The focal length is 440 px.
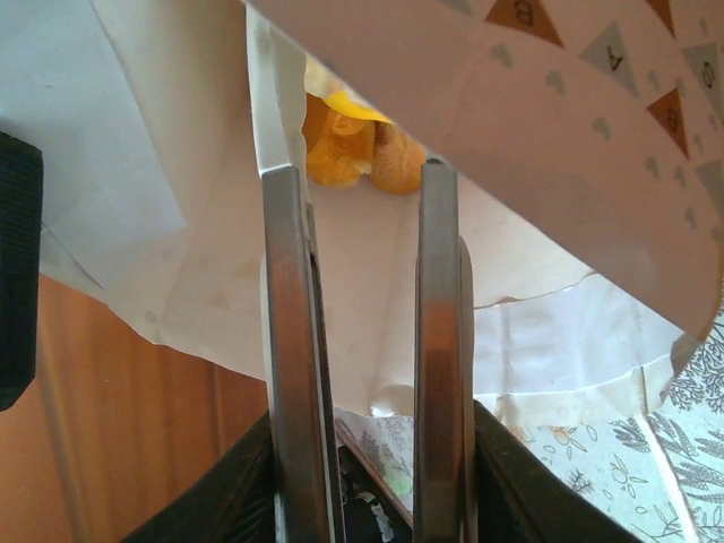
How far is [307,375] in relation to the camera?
7.3 centimetres

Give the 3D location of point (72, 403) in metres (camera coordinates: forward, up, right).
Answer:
(0.583, -0.171, -0.389)

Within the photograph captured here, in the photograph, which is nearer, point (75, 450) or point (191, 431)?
point (75, 450)

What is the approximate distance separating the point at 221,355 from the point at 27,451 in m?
0.574

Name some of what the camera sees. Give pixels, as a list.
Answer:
- golden fake bread (341, 153)

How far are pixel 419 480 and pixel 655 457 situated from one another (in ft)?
0.689

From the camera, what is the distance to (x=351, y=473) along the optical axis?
20.53 inches

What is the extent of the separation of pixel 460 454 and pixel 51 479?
73.6cm

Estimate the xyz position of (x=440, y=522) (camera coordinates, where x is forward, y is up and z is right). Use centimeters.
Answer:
(7.0, -3.9, 1.2)

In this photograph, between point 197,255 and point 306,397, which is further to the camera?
point 197,255

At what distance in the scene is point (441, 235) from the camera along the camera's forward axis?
0.249 feet

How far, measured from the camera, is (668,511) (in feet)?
0.710

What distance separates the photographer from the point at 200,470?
0.717 m

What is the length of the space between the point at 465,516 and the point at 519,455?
0.015m

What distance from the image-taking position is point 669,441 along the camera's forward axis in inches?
8.35

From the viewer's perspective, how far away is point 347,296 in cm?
21.6

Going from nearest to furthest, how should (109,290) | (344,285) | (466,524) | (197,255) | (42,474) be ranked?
1. (466,524)
2. (109,290)
3. (197,255)
4. (344,285)
5. (42,474)

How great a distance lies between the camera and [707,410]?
196mm
